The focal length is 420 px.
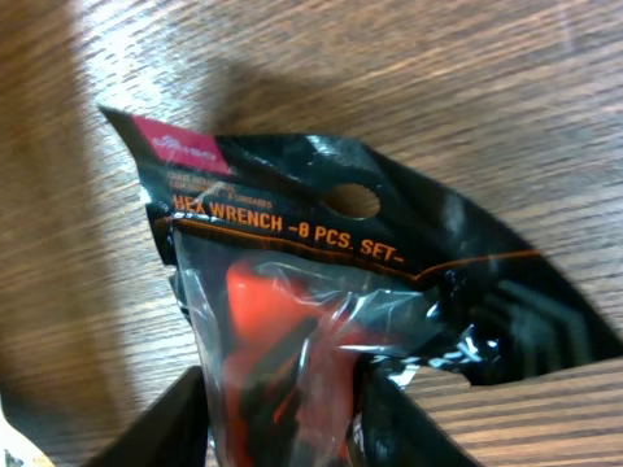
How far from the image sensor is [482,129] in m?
0.077

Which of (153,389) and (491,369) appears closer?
(491,369)

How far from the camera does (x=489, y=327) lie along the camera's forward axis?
92 millimetres

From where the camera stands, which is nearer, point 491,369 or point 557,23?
point 557,23

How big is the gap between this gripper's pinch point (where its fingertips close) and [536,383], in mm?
60

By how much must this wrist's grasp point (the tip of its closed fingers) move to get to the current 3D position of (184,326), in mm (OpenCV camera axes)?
(-28, -10, 15)

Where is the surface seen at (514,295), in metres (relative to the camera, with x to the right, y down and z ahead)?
(0.042, 0.013, 0.090)

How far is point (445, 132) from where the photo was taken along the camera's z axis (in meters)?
0.078

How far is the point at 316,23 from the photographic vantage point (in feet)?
0.237

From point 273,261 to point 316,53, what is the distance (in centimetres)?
3.9

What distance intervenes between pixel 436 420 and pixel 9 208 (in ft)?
0.402

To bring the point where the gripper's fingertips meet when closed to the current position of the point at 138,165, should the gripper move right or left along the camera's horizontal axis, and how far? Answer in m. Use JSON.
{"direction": "left", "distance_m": 0.029}

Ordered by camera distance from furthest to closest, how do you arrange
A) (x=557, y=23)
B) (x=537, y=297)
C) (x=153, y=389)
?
(x=153, y=389), (x=537, y=297), (x=557, y=23)

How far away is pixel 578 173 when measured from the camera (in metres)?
0.079

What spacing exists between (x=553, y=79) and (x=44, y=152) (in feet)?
0.336

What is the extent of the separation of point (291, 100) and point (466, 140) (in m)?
0.033

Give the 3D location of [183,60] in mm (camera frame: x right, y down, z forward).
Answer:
(-24, -33, 78)

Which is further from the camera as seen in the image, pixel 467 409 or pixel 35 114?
pixel 467 409

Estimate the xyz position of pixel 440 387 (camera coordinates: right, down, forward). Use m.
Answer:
(0.032, 0.039, 0.107)

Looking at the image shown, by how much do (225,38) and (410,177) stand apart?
4.3 cm

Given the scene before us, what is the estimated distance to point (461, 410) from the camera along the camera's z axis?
0.362ft

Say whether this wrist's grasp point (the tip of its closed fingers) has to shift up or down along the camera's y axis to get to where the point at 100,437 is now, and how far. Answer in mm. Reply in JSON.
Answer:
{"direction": "down", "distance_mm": 36}

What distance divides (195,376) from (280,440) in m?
0.021

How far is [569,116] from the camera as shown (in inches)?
2.92

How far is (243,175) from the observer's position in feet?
0.262

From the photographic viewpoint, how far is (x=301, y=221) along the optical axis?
0.082 metres

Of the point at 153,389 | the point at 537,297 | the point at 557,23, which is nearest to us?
the point at 557,23
